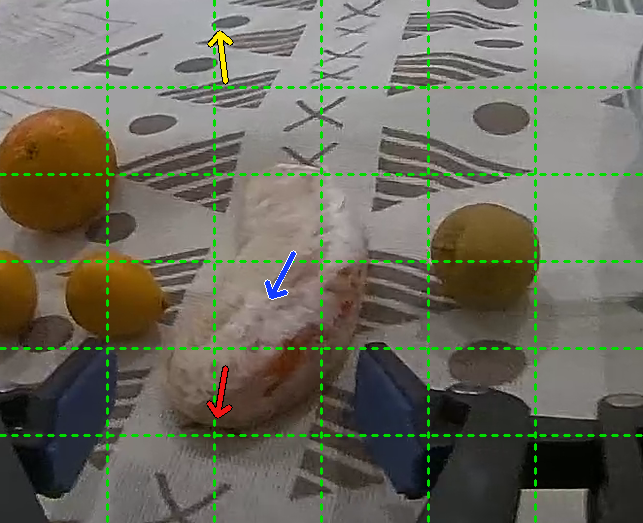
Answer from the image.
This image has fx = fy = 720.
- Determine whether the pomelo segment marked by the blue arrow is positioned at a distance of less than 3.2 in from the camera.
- no
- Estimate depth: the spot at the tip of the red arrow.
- Maybe 6.7 in.
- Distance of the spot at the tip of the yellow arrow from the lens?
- Estimated at 12.9 in.
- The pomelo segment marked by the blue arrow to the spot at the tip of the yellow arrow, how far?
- Estimated: 7.4 in.
